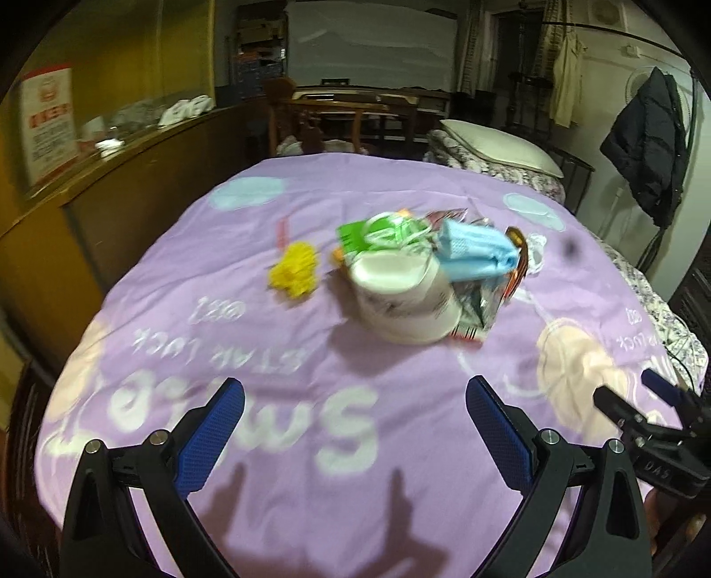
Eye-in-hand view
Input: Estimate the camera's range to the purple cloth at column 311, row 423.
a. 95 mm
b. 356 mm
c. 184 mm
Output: c. 184 mm
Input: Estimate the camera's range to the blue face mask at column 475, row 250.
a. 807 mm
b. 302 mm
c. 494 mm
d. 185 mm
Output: d. 185 mm
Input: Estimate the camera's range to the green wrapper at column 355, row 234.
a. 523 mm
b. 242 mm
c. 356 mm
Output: b. 242 mm
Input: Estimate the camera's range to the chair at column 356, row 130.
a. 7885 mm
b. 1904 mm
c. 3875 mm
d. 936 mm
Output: d. 936 mm
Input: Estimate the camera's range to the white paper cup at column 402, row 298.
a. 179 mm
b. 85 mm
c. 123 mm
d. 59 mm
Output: a. 179 mm
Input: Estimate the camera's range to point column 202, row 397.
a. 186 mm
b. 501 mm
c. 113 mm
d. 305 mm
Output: a. 186 mm
